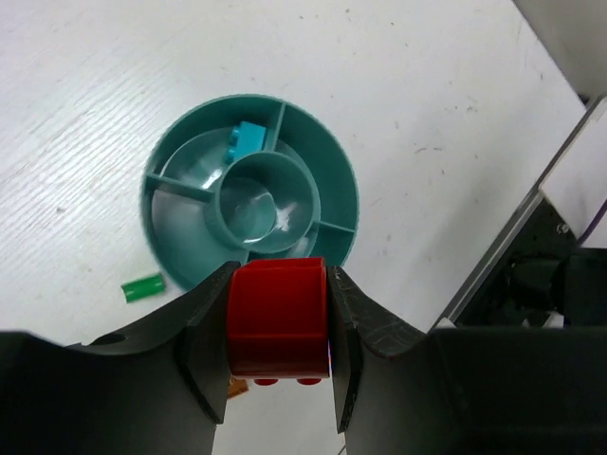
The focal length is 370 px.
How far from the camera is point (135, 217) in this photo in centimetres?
31.2

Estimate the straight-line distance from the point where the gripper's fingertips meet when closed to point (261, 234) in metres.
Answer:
0.165

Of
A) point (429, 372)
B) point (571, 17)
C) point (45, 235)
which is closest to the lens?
point (429, 372)

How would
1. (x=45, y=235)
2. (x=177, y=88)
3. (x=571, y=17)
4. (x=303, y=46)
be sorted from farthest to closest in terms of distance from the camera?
(x=571, y=17)
(x=303, y=46)
(x=177, y=88)
(x=45, y=235)

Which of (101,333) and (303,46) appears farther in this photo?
(303,46)

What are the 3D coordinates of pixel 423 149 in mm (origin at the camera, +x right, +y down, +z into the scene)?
(138, -89, 403)

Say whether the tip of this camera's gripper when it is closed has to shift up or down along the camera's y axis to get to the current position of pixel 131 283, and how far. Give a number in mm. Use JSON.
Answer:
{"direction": "down", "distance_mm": 26}

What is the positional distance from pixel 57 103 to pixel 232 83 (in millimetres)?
144

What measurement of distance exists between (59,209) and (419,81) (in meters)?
0.371

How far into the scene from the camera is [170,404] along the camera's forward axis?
69mm

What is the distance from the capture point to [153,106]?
317mm

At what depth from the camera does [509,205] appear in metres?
0.442

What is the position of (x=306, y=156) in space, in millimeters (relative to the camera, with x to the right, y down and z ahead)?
(9, -63, 316)

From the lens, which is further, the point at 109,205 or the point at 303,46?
the point at 303,46

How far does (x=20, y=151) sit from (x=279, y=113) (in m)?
0.206

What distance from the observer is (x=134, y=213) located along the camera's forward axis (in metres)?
0.312

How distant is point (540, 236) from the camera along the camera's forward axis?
448 mm

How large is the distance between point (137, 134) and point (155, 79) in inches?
1.99

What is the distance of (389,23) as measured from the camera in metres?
0.391

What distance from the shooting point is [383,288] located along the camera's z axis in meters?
0.387

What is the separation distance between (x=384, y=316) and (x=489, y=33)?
0.474 metres

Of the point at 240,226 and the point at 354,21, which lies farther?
the point at 354,21

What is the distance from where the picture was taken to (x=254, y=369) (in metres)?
0.121

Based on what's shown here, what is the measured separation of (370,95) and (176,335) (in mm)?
362

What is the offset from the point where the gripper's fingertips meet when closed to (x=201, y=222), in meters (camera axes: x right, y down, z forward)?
(-0.072, -0.024, 0.154)

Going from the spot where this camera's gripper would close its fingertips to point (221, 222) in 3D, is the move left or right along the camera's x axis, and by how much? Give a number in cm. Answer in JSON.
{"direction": "left", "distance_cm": 3.8}

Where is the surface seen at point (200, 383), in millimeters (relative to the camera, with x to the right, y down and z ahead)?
(-23, 37, 89)
